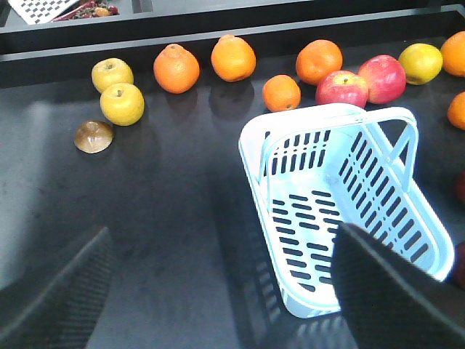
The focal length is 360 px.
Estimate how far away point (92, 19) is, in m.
0.82
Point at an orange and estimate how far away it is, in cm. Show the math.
Position in the image: (176, 68)
Opposite edges: (159, 53), (192, 85)
Size in the image = sqrt((192 - 159)**2 + (85 - 53)**2) = 46 px
Real size ~ 9.0 cm
Depth = focal length * real size / size in the image = 360 * 9.0 / 46 = 70.4 cm
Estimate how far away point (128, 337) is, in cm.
48.0
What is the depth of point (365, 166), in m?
0.53
